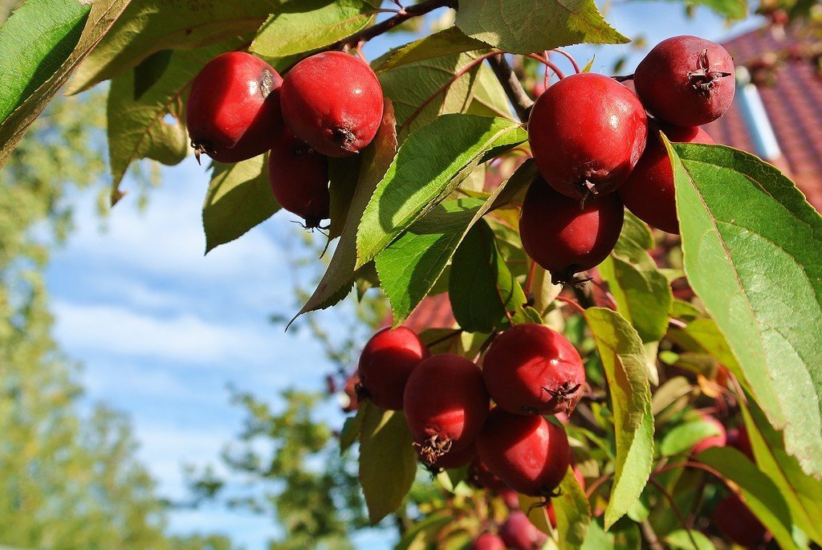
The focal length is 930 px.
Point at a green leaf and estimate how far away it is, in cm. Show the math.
Position in the image: (624, 406)
Opposite edges: (616, 312), (626, 511)
Apparent size = √((626 − 616)² + (511 − 312)²) = 199 px
Real size ≈ 5.8 cm
Depth = focal length × real size ÷ apparent size = 930 × 5.8 ÷ 199 = 27.1 cm
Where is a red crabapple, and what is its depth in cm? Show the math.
Position in the image: (587, 135)
Opposite edges: (569, 196), (604, 75)
Apparent size = √((604 − 569)² + (196 − 75)²) = 126 px
Real size ≈ 3.1 cm
Depth = focal length × real size ÷ apparent size = 930 × 3.1 ÷ 126 = 22.9 cm
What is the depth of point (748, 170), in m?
0.23
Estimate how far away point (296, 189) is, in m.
0.26
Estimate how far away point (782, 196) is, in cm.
22.2
